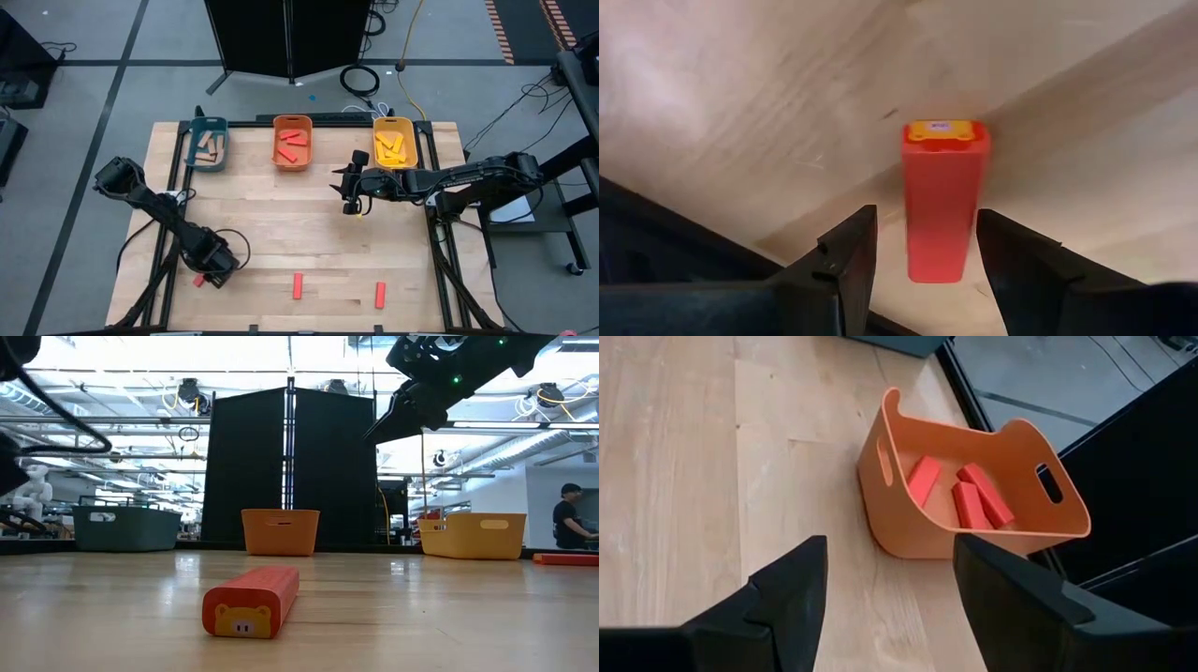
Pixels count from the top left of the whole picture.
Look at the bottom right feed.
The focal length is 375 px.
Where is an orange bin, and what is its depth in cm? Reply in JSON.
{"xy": [913, 519], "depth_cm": 26.9}
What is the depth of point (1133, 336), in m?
5.09
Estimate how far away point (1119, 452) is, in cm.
128.5
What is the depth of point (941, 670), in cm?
28.5
